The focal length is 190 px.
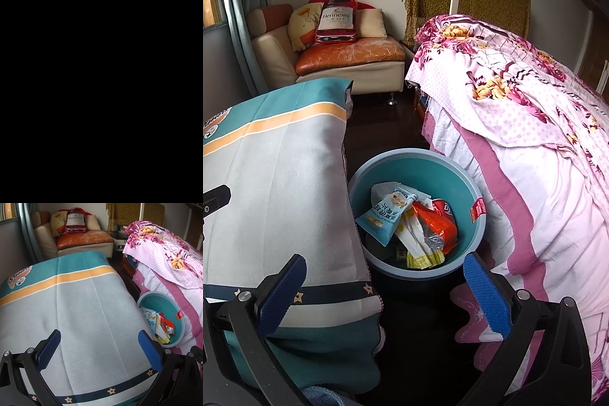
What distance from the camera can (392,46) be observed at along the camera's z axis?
865mm

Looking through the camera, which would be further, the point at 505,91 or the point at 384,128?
the point at 384,128

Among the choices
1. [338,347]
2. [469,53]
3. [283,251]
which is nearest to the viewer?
[338,347]

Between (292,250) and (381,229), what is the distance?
151 mm

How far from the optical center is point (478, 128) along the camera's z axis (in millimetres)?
354

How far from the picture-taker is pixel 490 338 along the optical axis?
0.28 metres

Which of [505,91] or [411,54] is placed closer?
[505,91]

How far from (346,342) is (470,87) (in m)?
0.47

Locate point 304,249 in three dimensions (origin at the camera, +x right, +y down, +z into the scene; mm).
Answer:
(-116, 55, 196)

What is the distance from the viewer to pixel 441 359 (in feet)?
1.29

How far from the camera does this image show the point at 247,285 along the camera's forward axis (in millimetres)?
160

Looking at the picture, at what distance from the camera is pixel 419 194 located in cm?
40.5

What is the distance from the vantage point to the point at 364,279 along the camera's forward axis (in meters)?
0.21

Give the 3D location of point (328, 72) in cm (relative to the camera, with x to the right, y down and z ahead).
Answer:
(-40.8, -72.7, 82.2)

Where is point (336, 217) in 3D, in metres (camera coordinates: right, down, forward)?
(-0.088, 0.019, 0.230)

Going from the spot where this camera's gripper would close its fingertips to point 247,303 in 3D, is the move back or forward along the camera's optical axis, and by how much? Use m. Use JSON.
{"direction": "back", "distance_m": 0.079}

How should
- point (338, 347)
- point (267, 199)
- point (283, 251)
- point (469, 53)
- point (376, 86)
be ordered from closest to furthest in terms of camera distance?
point (338, 347)
point (283, 251)
point (267, 199)
point (469, 53)
point (376, 86)

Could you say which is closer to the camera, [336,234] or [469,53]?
[336,234]

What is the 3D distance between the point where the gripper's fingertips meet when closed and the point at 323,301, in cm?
10.8

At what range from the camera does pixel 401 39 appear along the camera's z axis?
1161 millimetres

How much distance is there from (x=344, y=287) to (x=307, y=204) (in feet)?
0.38

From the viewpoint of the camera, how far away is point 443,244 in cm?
29.4

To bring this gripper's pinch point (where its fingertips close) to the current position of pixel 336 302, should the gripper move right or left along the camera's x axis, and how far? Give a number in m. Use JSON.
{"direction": "left", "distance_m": 0.058}

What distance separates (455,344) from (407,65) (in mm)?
1407

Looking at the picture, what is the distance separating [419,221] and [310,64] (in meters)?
1.04

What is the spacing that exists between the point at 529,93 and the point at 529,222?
24.8cm

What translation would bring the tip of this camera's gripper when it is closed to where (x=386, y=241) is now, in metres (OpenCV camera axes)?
(-0.018, 0.027, 0.176)
